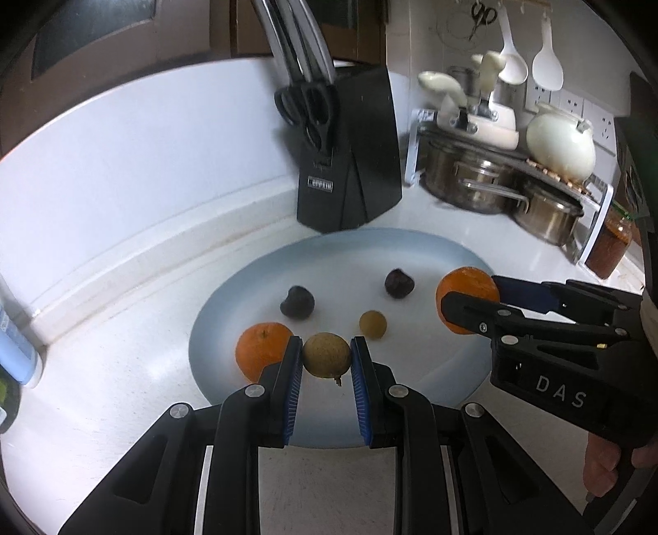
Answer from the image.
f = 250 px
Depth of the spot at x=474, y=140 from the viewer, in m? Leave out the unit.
0.339
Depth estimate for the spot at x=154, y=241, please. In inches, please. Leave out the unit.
10.3
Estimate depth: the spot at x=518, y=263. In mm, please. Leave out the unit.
296
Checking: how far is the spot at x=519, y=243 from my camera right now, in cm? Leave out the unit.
33.7
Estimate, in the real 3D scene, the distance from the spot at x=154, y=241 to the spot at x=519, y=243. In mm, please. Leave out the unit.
551
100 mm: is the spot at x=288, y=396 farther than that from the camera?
No.
